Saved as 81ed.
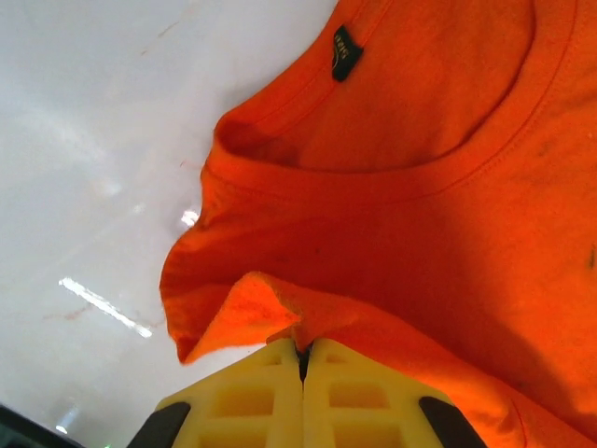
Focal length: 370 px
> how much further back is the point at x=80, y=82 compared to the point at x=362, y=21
28 mm
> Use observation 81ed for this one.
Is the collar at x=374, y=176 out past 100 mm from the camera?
Yes
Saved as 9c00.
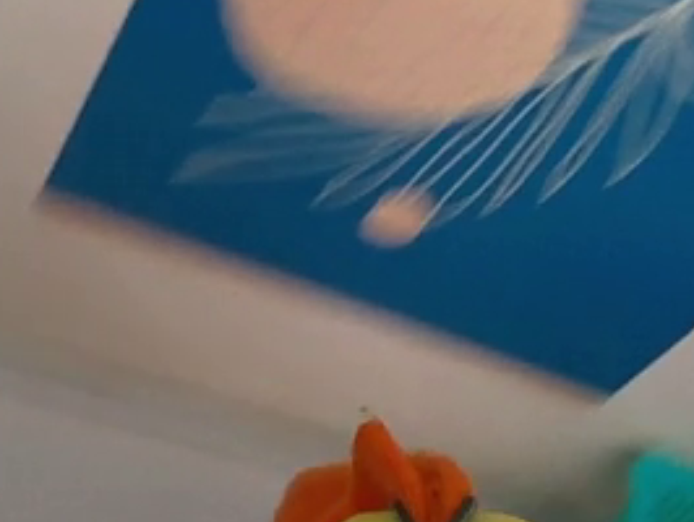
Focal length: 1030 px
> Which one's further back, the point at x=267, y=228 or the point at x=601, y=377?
The point at x=601, y=377
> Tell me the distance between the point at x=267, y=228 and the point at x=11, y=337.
196 mm
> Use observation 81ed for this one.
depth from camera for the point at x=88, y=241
227 mm
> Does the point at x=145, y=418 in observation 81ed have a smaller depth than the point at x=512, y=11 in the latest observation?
Yes
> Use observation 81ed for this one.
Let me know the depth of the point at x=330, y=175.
187 mm
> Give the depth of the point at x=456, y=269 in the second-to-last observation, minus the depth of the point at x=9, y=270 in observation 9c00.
-439 mm
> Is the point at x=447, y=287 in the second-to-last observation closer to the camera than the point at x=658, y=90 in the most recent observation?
Yes
